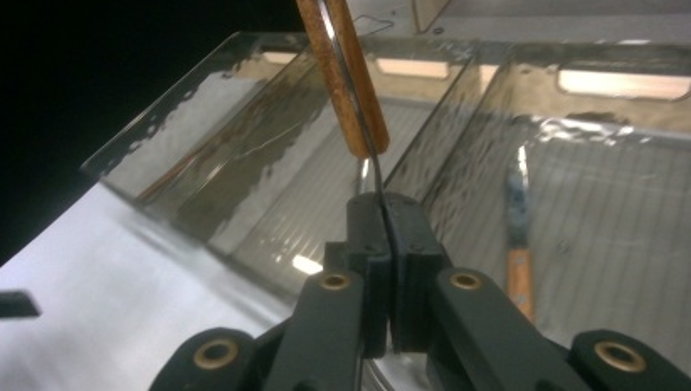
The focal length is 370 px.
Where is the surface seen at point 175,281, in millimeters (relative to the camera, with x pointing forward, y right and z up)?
(351, -163, -82)

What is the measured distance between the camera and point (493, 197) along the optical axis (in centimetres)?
29.8

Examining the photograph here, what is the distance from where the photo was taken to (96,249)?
0.42m

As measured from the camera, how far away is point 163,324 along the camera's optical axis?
1.057 ft

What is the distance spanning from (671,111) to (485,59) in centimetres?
14.2

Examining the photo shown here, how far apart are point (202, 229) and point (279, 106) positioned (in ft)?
0.47

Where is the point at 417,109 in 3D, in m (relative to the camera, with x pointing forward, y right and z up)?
(0.394, 0.078, 0.092)

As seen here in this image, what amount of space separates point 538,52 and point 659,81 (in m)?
0.08

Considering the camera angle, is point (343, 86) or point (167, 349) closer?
point (343, 86)

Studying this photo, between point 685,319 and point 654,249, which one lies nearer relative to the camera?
point 685,319

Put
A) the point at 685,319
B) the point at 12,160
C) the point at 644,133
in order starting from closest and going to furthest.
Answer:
the point at 685,319 → the point at 644,133 → the point at 12,160

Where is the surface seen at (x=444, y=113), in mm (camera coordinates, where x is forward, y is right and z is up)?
(285, 77, 64)

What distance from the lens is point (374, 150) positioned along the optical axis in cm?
11.1

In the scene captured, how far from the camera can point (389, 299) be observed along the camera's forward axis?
0.08 metres

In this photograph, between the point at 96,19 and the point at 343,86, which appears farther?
the point at 96,19

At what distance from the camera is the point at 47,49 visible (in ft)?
1.71

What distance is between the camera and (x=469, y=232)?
0.927 feet

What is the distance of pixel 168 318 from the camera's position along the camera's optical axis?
1.069 feet

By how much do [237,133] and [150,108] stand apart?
15.3 cm

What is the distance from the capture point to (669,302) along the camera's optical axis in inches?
8.46

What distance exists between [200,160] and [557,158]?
1.025 feet

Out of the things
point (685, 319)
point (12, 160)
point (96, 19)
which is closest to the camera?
point (685, 319)

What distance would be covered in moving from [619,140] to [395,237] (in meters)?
0.31
